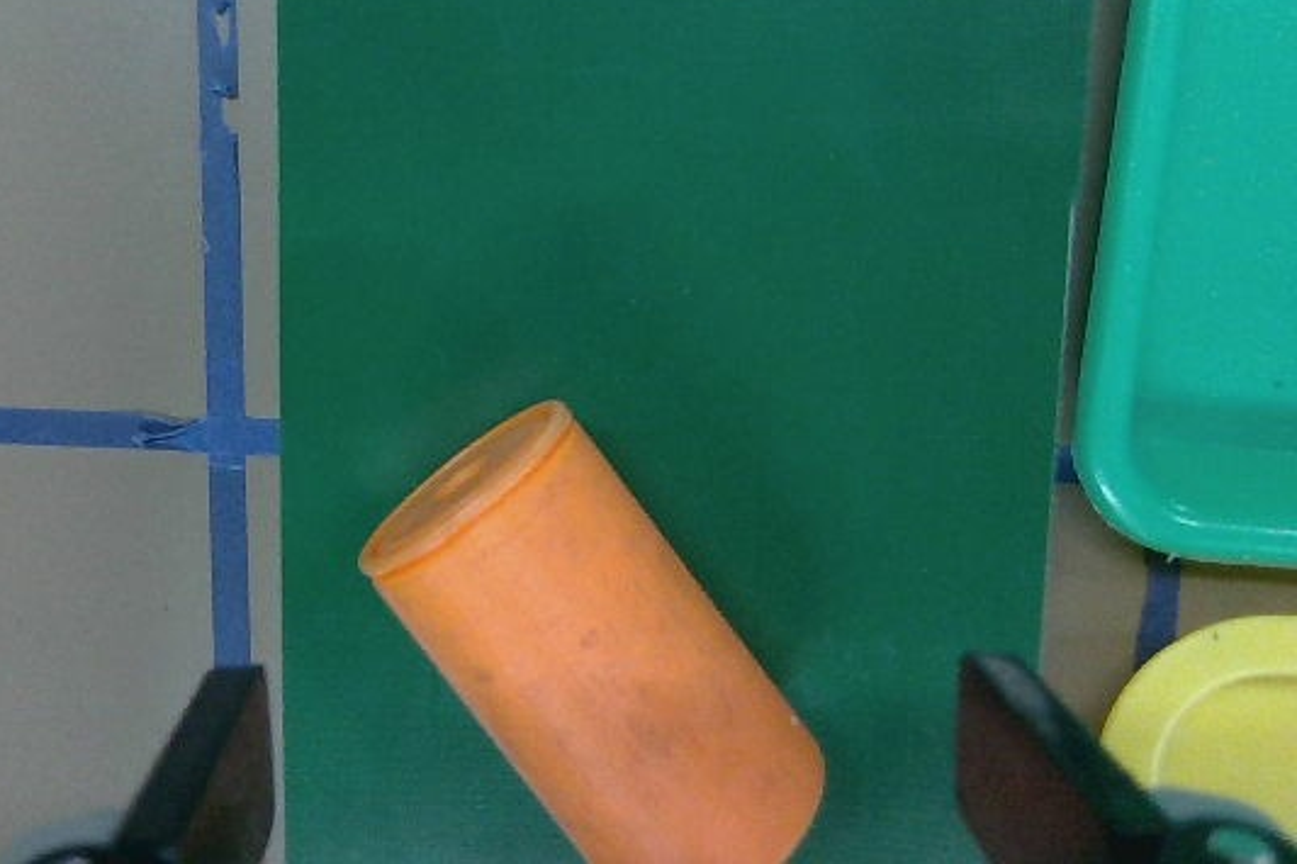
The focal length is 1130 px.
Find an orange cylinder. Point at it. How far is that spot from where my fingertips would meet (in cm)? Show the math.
Where the fingertips would meet: pixel (606, 687), depth: about 16.0 cm
Orange cylinder: pixel (526, 570), depth: about 17.9 cm
Ahead = object depth - fingertip depth = 17.9 - 16.0 = 1.9 cm
Right of the fingertips: about -1.1 cm
Down from the fingertips: about -1.2 cm
Distance = sqrt(ahead^2 + right^2 + down^2) = sqrt(1.9^2 + (-1.1)^2 + (-1.2)^2) = 2.5 cm
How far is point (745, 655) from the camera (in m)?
0.204
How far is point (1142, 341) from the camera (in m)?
0.274
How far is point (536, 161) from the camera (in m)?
0.211
